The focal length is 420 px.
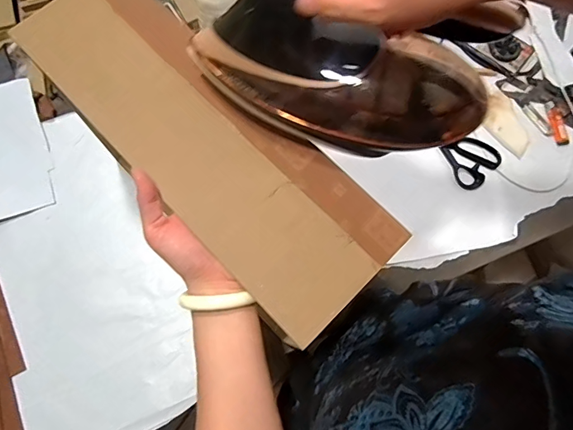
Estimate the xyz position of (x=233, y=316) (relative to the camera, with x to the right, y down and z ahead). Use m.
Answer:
(-0.046, 0.088, 0.368)

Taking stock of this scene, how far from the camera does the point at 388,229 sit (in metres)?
0.381

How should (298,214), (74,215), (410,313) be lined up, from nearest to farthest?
(298,214), (410,313), (74,215)

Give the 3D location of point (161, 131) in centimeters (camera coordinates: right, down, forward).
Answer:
(-12.0, -8.1, 39.8)

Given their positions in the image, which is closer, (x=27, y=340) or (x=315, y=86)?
(x=315, y=86)

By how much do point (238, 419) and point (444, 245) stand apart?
19.71 inches

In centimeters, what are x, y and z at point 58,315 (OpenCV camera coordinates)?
(-36.2, 15.8, 66.0)

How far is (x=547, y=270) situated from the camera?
1424mm

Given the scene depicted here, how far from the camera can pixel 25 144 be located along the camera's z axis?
73.4cm

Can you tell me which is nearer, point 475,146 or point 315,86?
point 315,86

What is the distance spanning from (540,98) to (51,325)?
3.137 feet

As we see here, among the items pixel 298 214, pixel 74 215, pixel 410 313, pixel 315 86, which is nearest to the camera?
pixel 315 86

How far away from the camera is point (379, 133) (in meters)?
0.345

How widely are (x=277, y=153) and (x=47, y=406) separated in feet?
1.794

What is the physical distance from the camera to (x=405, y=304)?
434mm

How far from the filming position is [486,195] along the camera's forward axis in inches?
29.73

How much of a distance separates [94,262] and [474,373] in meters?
0.618

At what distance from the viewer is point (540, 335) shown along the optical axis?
9.15 inches

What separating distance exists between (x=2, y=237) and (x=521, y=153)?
3.022 feet

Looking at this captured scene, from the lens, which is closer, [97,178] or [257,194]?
[257,194]

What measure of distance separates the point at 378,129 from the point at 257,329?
198 millimetres

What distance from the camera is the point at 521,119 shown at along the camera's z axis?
2.607 feet

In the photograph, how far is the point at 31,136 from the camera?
738mm
